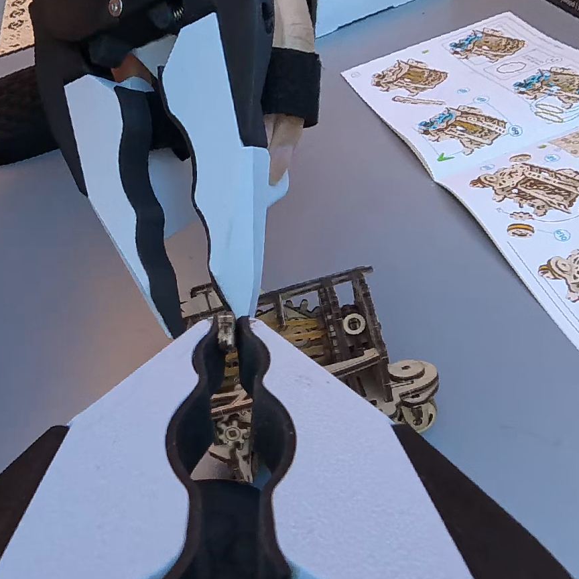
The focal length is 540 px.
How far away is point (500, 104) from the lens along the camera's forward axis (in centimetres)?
39.6

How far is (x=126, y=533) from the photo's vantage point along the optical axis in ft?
0.227

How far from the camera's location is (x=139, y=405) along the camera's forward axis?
9.6 cm

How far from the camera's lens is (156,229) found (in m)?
0.212

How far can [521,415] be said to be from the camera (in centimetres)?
25.0

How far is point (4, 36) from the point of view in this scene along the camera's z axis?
629mm

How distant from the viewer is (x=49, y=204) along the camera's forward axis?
1.355 ft

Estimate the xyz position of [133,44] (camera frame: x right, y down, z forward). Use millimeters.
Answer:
(-58, -86, 206)

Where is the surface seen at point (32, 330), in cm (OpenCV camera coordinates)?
(-16.5, 2.8, 32.7)

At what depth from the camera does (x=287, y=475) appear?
8.2cm

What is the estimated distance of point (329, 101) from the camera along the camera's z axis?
1.449ft
